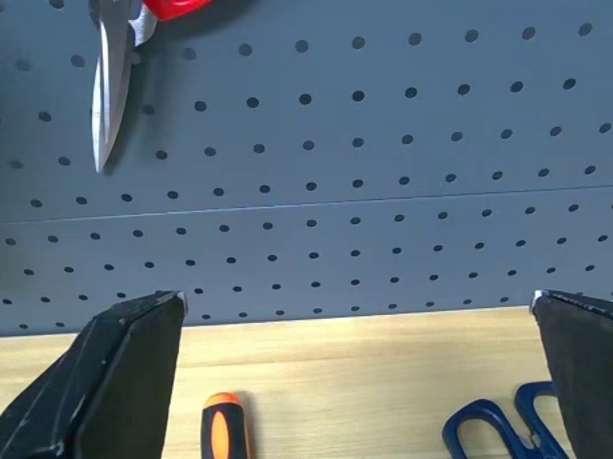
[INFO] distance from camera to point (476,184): 11 in
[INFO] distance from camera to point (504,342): 12 in
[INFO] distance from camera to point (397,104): 10 in
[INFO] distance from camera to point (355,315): 13 in
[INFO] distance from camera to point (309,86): 9 in
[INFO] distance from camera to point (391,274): 13 in
